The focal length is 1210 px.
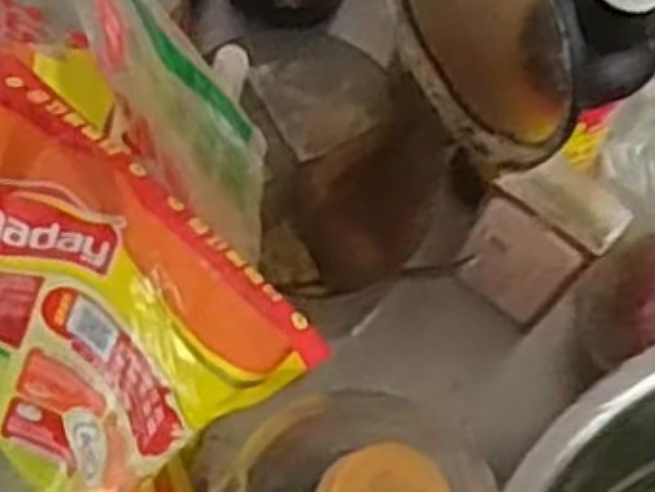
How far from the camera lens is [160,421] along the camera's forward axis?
44.9 centimetres

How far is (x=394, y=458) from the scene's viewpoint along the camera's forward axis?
33.0 centimetres

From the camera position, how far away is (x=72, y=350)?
0.477m

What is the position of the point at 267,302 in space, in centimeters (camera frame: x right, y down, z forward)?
(-1.9, 1.8, 39.1)

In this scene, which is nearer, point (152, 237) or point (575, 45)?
point (152, 237)

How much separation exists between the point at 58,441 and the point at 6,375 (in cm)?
3.9

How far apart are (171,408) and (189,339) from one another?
34 mm

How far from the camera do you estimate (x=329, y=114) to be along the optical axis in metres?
0.640

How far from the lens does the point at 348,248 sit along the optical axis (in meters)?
0.589

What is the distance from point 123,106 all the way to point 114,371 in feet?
0.359

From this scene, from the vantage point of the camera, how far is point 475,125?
550mm

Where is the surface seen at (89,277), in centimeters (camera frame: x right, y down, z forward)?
(-8.9, 1.2, 44.8)

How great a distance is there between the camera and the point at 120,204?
419 mm

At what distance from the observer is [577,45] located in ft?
1.521

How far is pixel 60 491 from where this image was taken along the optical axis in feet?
1.753

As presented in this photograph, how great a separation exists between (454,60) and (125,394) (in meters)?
0.215

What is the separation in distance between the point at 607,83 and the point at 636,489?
0.676 ft

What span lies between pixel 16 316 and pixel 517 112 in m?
0.232

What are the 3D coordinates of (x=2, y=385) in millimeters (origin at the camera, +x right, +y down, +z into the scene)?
(-137, 59, 506)
